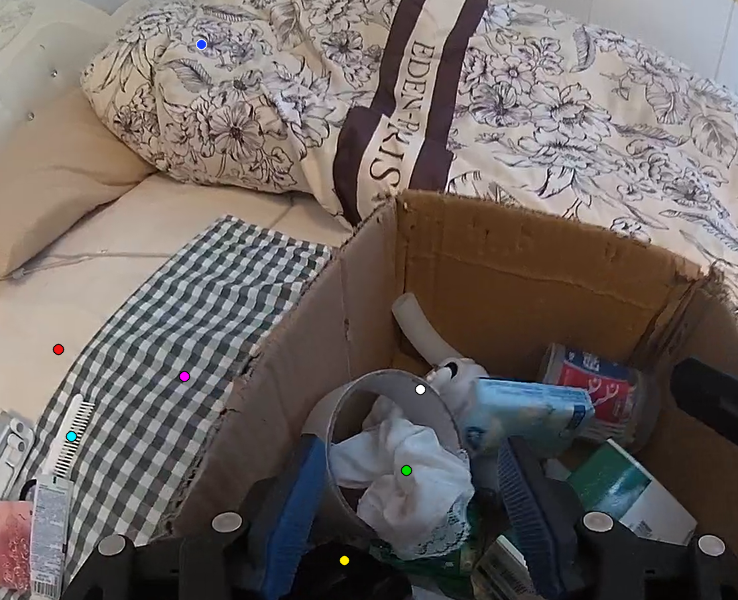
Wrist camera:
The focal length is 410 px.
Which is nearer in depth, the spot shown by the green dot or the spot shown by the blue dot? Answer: The spot shown by the green dot.
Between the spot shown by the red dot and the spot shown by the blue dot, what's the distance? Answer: Around 0.473 metres.
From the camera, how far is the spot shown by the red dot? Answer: Around 0.326 metres.
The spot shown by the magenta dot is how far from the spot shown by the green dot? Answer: Around 0.230 metres.
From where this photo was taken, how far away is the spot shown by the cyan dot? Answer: Around 0.257 metres.
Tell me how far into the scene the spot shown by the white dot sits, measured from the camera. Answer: Around 0.204 metres.
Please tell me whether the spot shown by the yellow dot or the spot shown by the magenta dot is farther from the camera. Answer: The spot shown by the magenta dot.
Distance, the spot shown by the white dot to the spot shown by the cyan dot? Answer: Around 0.285 metres.
